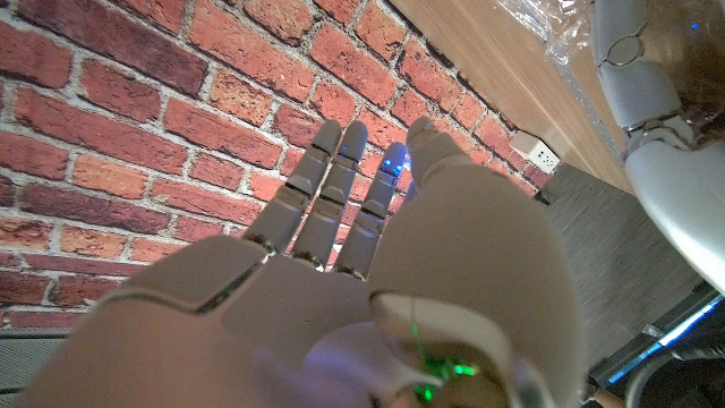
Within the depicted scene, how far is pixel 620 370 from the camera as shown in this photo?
4.232 ft

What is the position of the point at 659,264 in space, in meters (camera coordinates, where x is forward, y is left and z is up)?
(1.253, -1.453, -0.238)

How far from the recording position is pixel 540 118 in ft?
1.611

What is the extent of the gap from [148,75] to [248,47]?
0.143 m

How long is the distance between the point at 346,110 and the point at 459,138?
1.031ft

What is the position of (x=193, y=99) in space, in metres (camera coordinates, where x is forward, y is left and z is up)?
(0.393, 0.271, 0.164)

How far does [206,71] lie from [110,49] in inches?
4.23

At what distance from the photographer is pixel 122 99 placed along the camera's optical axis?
364 mm

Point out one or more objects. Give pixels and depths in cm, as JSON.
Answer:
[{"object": "brick wall", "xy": [125, 102], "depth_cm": 36.7}]

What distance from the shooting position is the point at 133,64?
34.7 centimetres

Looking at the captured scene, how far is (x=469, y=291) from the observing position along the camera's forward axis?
0.152 feet

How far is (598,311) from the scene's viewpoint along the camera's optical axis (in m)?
1.411

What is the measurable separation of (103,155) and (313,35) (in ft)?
1.222

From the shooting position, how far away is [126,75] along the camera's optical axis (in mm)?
351

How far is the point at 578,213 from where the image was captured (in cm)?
159.2

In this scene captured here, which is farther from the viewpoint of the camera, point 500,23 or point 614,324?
point 614,324

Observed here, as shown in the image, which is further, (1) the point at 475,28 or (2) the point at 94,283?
(2) the point at 94,283

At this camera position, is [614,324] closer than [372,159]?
No
